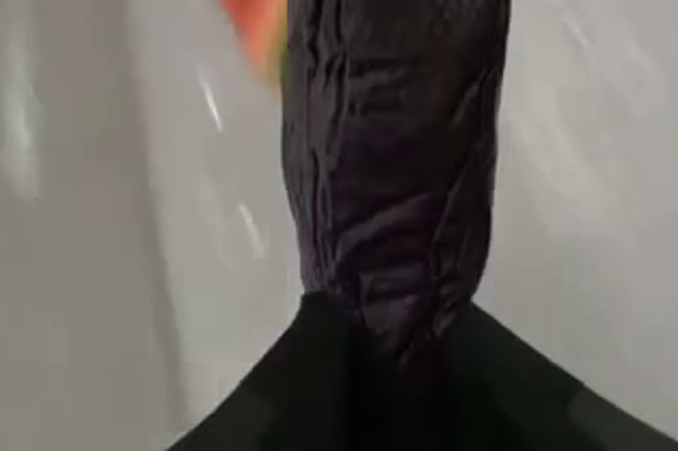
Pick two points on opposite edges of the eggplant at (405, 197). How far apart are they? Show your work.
Physical size ≈ 2.9 cm
Endpoints: (287, 195), (490, 199)
Size in pixels = √((490 − 287)² + (199 − 195)²) = 203 px
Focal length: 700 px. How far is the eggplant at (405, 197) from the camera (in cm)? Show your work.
Distance from the camera = focal length × physical size / size in pixels = 700 × 2.9 / 203 = 10.0 cm
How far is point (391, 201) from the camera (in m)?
0.091
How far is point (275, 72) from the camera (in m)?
0.232
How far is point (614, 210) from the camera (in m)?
0.181
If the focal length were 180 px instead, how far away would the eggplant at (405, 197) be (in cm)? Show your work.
Distance from the camera = focal length × physical size / size in pixels = 180 × 2.9 / 203 = 2.6 cm
